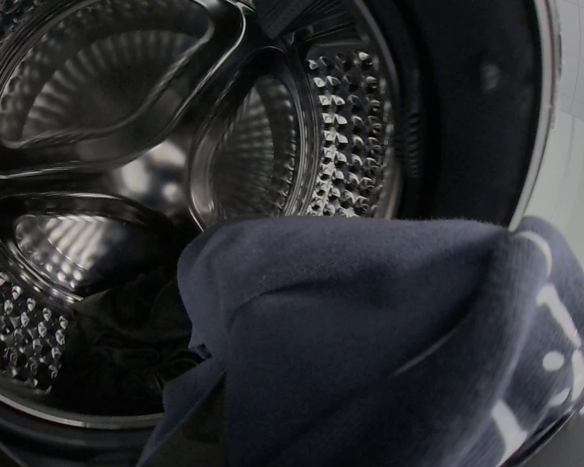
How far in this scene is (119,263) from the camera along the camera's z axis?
0.850 ft

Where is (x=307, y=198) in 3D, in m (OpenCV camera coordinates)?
(0.028, -0.061, 0.390)

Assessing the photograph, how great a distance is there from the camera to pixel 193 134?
0.764ft

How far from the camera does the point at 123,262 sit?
0.261m

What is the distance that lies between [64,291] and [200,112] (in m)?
0.337

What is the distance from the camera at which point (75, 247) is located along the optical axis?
8.56 inches

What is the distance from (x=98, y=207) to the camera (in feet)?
0.694

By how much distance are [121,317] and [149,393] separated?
3.24 inches

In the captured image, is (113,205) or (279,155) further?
(279,155)

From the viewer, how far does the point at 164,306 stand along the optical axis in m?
0.202

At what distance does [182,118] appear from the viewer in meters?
0.218

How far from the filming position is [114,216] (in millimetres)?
228

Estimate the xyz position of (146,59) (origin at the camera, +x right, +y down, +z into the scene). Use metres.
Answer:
(-0.152, -0.195, 0.171)

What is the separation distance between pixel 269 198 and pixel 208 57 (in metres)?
0.235

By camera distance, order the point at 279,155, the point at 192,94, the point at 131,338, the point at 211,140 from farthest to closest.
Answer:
the point at 279,155
the point at 211,140
the point at 192,94
the point at 131,338

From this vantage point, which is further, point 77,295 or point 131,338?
point 77,295

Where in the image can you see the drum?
[113, 89]

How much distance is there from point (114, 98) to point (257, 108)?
19.2 centimetres
